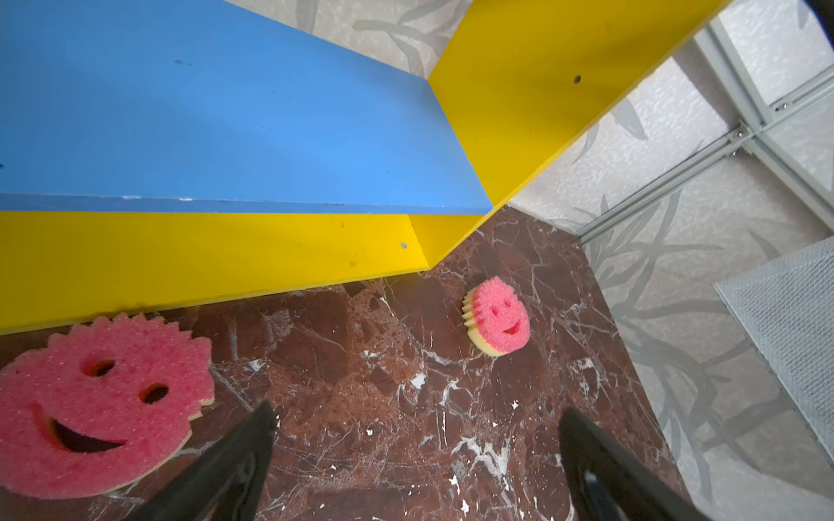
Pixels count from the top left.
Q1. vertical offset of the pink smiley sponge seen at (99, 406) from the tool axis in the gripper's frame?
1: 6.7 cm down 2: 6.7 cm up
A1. 1

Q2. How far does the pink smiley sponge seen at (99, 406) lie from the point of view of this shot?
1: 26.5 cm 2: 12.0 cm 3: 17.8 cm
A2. 3

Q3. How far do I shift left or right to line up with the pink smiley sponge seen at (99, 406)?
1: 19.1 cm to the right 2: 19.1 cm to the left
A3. 2

